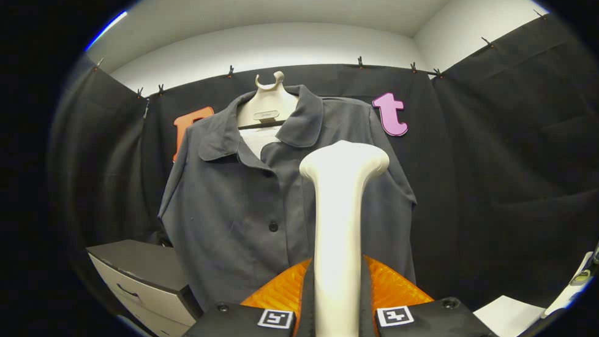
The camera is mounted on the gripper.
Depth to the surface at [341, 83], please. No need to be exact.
116 centimetres
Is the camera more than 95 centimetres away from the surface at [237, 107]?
no
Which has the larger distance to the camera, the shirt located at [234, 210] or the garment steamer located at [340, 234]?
the shirt
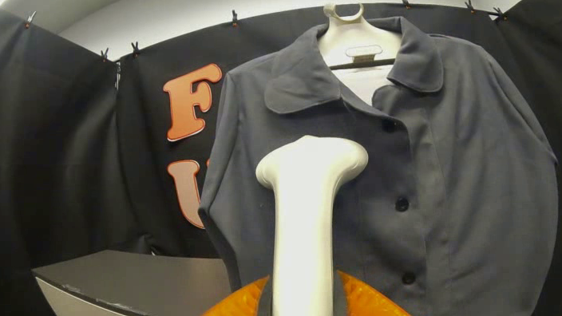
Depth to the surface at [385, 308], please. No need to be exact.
9 centimetres
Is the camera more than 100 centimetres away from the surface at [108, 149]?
yes
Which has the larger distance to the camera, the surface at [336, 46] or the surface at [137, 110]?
the surface at [137, 110]
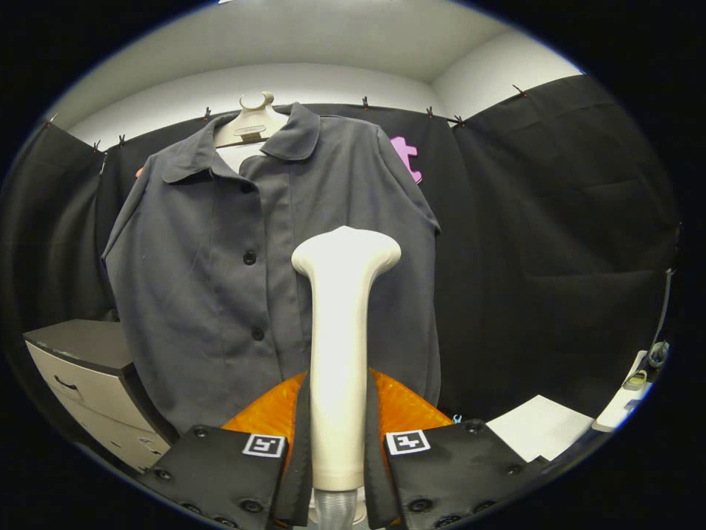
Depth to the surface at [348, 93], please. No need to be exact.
122 centimetres
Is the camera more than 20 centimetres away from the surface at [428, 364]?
yes
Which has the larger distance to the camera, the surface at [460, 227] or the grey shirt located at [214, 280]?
the surface at [460, 227]
